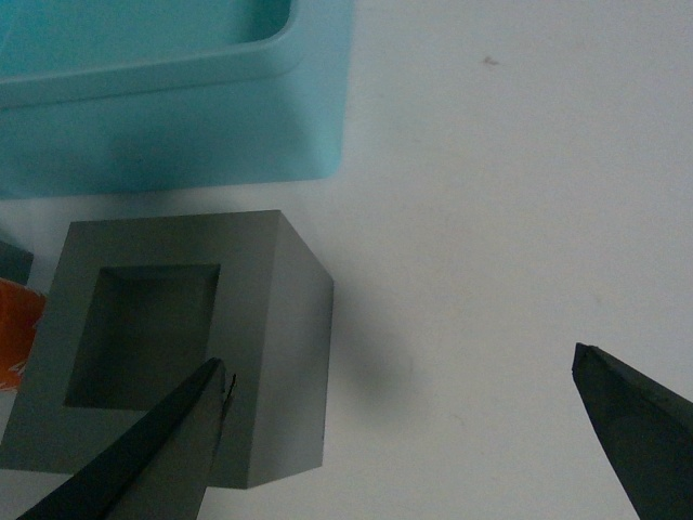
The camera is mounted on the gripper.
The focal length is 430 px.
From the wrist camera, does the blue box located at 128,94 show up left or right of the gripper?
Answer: Left.
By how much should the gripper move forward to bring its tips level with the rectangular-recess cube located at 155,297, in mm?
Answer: 59 mm.
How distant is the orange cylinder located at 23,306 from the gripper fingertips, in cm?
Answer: 16.2 cm.
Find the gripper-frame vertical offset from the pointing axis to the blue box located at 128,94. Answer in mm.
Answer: Up 43 mm.
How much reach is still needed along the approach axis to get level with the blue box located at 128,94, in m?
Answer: 0.111 m.
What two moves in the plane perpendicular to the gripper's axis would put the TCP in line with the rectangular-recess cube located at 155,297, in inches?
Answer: Left 3.2 in / down 0.9 in.
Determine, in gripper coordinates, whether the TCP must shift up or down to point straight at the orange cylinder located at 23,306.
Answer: Down.
